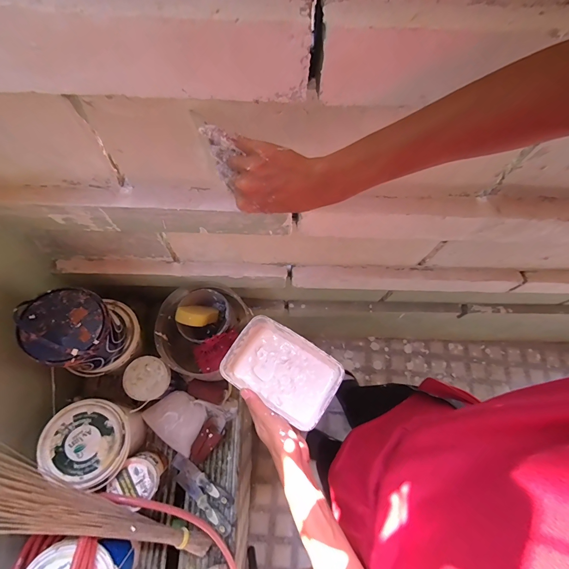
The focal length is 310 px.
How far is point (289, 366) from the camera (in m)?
0.476
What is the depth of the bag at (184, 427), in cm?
87.1
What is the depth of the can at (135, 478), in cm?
75.3
